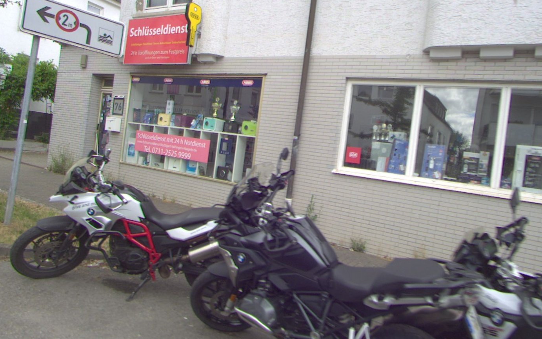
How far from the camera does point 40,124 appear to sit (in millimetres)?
17155

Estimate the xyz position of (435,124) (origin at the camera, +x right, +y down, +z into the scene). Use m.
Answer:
(3.85, -1.01, 8.84)

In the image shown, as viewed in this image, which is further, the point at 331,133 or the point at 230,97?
the point at 230,97

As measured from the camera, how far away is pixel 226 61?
25.2 ft

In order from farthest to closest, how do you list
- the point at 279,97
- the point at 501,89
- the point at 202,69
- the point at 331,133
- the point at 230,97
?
the point at 230,97 → the point at 202,69 → the point at 279,97 → the point at 331,133 → the point at 501,89

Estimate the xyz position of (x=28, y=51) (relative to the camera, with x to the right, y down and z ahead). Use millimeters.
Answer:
(-9927, -4666, 16391)

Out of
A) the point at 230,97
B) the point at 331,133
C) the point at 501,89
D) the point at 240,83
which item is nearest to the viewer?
the point at 501,89

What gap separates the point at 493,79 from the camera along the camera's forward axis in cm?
505

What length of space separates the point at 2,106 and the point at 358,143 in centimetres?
1306

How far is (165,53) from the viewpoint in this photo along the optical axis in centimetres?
821

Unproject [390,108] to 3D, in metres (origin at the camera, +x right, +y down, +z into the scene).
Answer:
(2.99, -1.46, 9.47)

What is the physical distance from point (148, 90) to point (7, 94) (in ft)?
24.0

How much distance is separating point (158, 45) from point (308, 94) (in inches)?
147

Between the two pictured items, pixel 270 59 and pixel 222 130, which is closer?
pixel 270 59

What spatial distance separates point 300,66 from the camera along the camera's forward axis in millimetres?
6732

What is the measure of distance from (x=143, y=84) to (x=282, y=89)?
3.97 meters

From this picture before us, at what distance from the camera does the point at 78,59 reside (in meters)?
10.5

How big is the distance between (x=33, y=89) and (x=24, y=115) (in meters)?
3.09

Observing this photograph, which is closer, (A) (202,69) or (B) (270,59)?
(B) (270,59)

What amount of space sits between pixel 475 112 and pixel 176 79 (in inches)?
263

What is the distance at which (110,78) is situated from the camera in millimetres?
10149

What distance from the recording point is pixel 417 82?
5713mm

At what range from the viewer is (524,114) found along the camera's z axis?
7.87m
